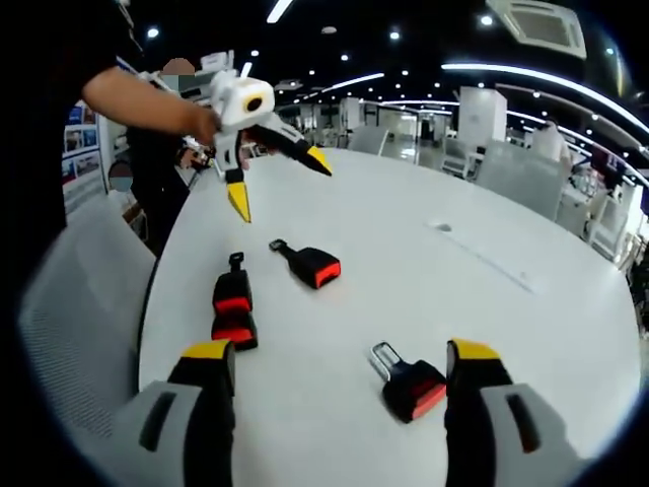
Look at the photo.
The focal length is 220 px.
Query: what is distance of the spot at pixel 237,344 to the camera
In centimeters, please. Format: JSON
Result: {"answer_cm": 19.4}
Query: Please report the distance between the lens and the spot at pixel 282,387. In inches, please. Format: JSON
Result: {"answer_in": 6.8}
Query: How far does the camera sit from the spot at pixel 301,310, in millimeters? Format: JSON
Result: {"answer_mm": 258}
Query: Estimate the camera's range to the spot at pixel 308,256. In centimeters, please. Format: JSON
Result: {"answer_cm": 31.0}
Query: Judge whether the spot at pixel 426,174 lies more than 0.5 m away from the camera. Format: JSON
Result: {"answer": true}
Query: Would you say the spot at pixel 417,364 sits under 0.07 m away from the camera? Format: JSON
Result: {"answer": false}
